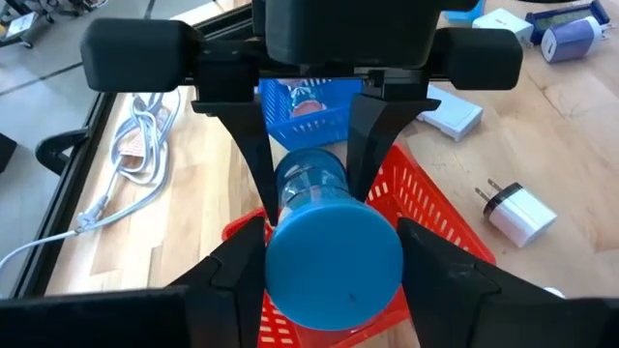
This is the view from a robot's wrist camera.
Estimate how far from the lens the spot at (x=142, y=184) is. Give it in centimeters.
37.5 cm.
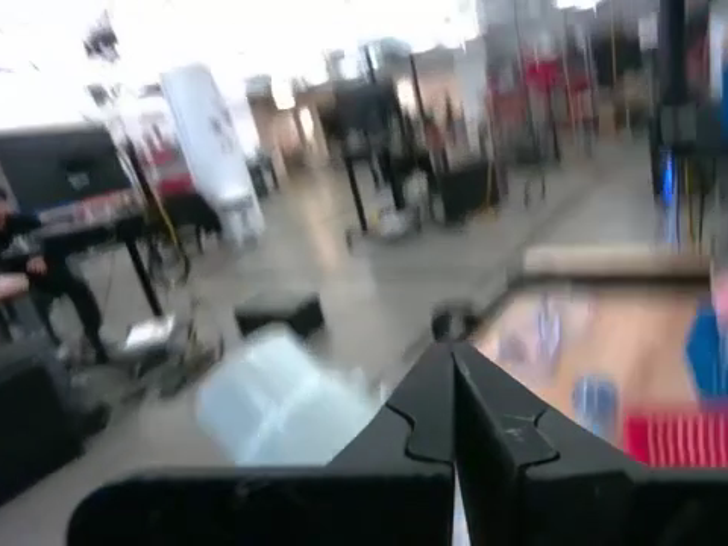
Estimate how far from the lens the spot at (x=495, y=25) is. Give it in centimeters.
462.4 cm.
